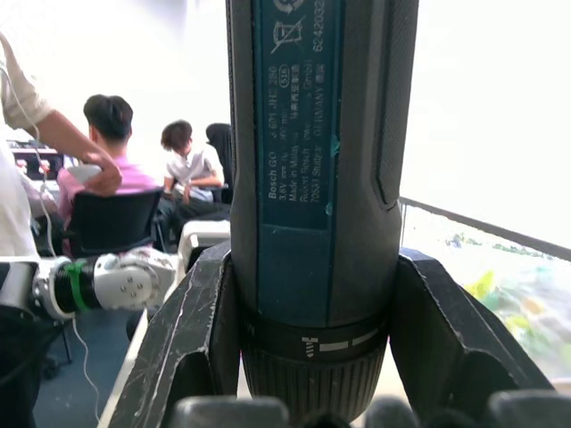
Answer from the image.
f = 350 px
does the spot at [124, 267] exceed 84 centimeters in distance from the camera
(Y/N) N
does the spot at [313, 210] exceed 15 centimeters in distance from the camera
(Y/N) N
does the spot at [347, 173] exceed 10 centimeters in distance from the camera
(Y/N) N
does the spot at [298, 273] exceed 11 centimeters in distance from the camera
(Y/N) N
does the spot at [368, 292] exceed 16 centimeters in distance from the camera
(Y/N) N
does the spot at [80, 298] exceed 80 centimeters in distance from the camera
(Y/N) N
